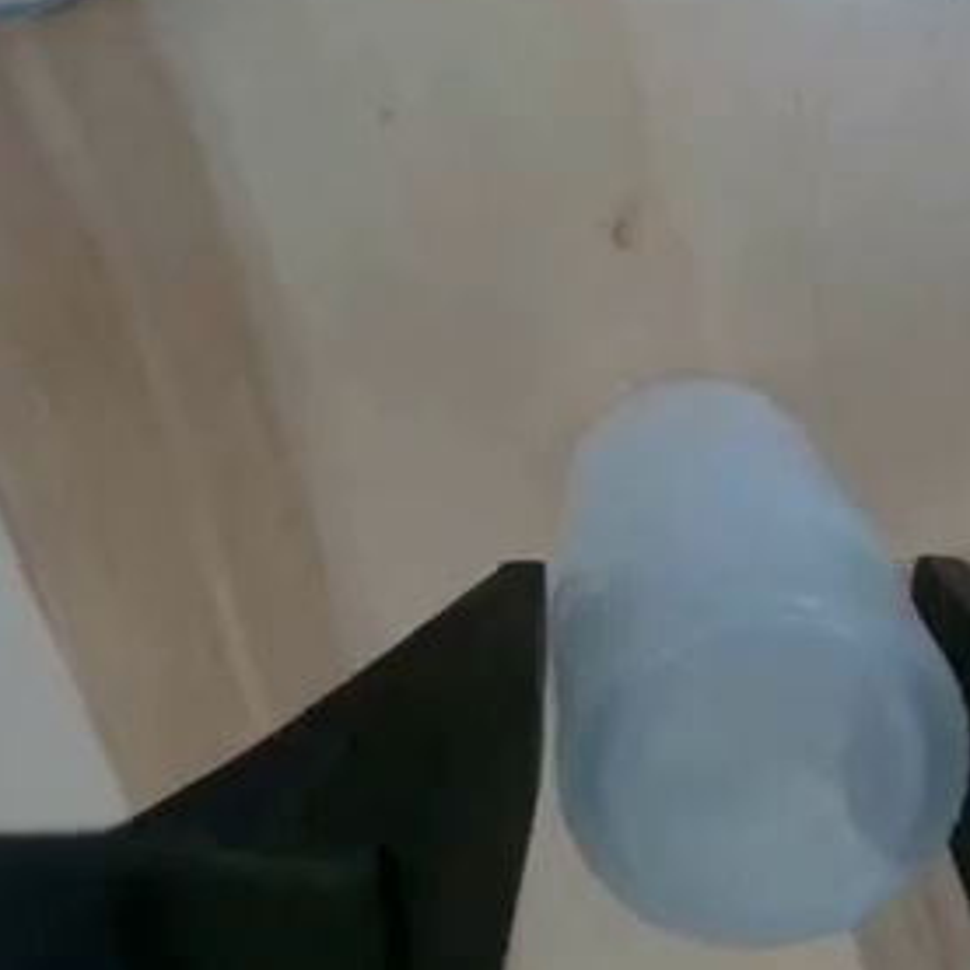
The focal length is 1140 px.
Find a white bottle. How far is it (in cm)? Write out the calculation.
Position in the image: (761, 712)
Edges: (556, 673), (940, 651)
Apparent span = sqrt((940 - 556)^2 + (673 - 651)^2) = 385 px
True span: about 2.8 cm
Depth = focal length * true span / apparent span = 1140 * 2.8 / 385 = 8.3 cm
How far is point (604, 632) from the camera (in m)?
0.08
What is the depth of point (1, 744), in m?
0.15
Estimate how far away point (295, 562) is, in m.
0.15
